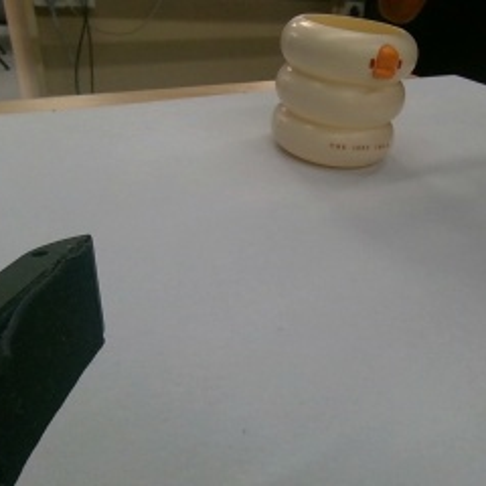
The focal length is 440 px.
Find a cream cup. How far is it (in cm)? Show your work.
Location: (339, 106)
Endpoints: (276, 90), (400, 110)
Span in the image = sqrt((400 - 276)^2 + (110 - 90)^2) = 126 px
Real span: about 9.6 cm
Distance = focal length * real span / span in the image = 440 * 9.6 / 126 = 33.5 cm
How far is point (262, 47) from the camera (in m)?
1.687
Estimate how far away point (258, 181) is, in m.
0.319
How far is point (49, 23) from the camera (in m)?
1.333
